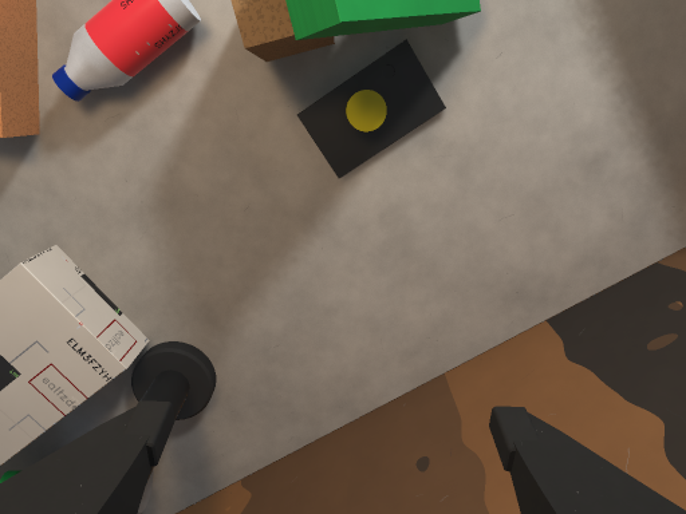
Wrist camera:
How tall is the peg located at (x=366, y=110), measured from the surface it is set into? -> roughly 3 centimetres
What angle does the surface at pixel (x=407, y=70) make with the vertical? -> roughly 90 degrees
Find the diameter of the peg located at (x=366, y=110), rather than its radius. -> roughly 4 centimetres
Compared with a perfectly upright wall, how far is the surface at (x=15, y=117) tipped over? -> roughly 0 degrees
